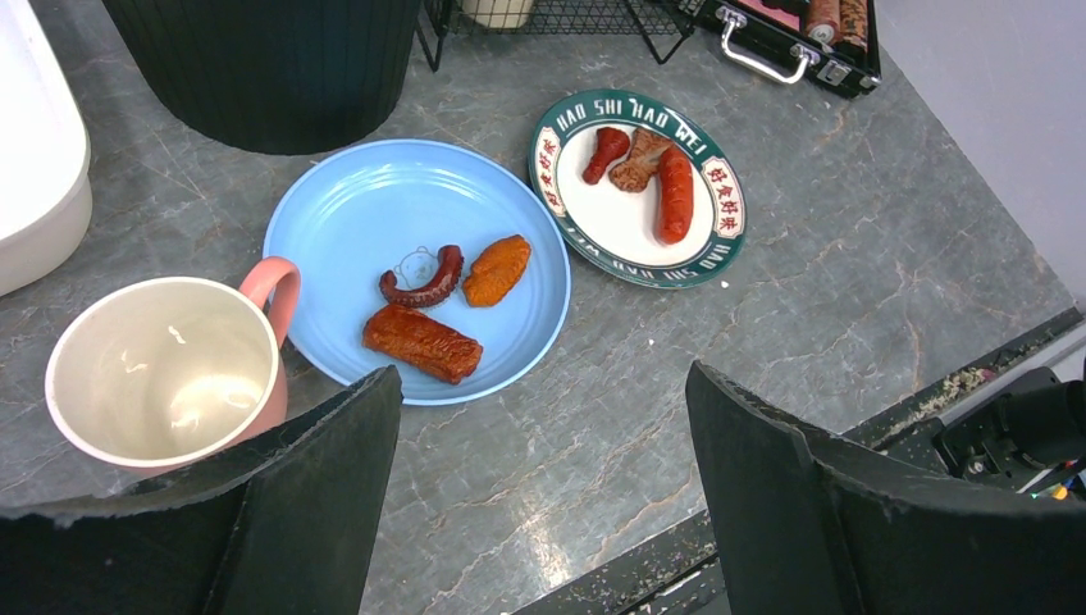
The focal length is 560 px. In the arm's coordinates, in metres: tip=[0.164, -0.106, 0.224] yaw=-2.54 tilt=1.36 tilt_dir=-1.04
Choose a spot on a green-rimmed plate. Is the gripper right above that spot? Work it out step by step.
Green-rimmed plate: pixel (605, 217)
Spot straight below the gripper: (442, 496)
Offset right in the picture ≈ 0.114 m
Offset up in the picture ≈ 0.224 m
Picture right, in the arm's axes = (cos(yaw), sin(yaw)) = (cos(-2.54), sin(-2.54)) = (-0.824, -0.566)
Picture up, in the arm's axes = (-sin(yaw), cos(yaw)) = (0.566, -0.824)
Move = offset right * picture right + offset up * picture up = 0.114 * (-0.824, -0.566) + 0.224 * (0.566, -0.824) = (0.033, -0.249) m
Goal = tip + move = (0.164, -0.106) + (0.033, -0.249) = (0.197, -0.355) m
Distance to move = sqrt(0.033^2 + (-0.249)^2) = 0.251 m
Lined up (within 0.02 m)? 0.251 >= 0.02, so no
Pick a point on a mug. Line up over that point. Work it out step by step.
Mug: pixel (164, 372)
Spot straight below the gripper: (442, 496)
Offset right in the picture ≈ -0.148 m
Offset up in the picture ≈ 0.047 m
Picture right, in the arm's axes = (cos(yaw), sin(yaw)) = (cos(-2.54), sin(-2.54)) = (-0.824, -0.566)
Picture up, in the arm's axes = (-sin(yaw), cos(yaw)) = (0.566, -0.824)
Move = offset right * picture right + offset up * picture up = -0.148 * (-0.824, -0.566) + 0.047 * (0.566, -0.824) = (0.149, 0.045) m
Goal = tip + move = (0.164, -0.106) + (0.149, 0.045) = (0.313, -0.061) m
Distance to move = sqrt(0.149^2 + 0.045^2) = 0.156 m
Lined up to begin with (within 0.02 m)? 0.156 >= 0.02, so no
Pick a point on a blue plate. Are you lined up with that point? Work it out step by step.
Blue plate: pixel (401, 197)
Spot straight below the gripper: (442, 496)
Offset right in the picture ≈ -0.048 m
Offset up in the picture ≈ 0.204 m
Picture right, in the arm's axes = (cos(yaw), sin(yaw)) = (cos(-2.54), sin(-2.54)) = (-0.824, -0.566)
Picture up, in the arm's axes = (-sin(yaw), cos(yaw)) = (0.566, -0.824)
Move = offset right * picture right + offset up * picture up = -0.048 * (-0.824, -0.566) + 0.204 * (0.566, -0.824) = (0.155, -0.141) m
Goal = tip + move = (0.164, -0.106) + (0.155, -0.141) = (0.319, -0.247) m
Distance to move = sqrt(0.155^2 + (-0.141)^2) = 0.210 m
Lined up (within 0.02 m)? 0.210 >= 0.02, so no
